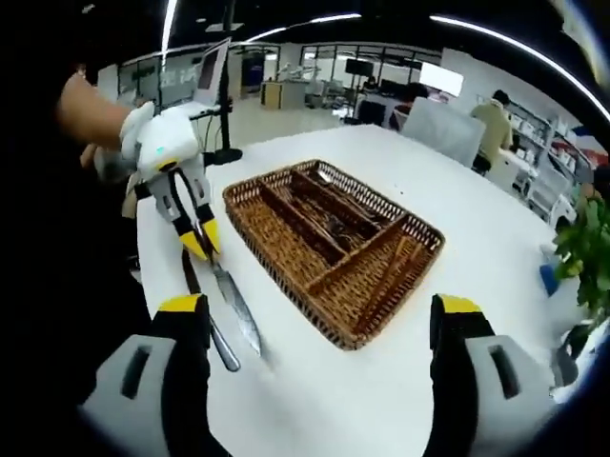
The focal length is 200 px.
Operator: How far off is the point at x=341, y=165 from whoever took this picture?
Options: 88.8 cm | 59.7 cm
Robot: 59.7 cm
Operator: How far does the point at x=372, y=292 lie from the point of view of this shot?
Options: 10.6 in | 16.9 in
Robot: 10.6 in
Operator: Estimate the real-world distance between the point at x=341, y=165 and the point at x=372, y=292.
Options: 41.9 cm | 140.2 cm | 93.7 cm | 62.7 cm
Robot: 41.9 cm
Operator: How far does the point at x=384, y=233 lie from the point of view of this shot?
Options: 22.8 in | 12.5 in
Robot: 12.5 in
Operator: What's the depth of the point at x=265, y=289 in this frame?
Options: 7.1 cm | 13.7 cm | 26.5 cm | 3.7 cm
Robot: 26.5 cm
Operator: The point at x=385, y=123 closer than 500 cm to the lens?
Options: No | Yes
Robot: Yes
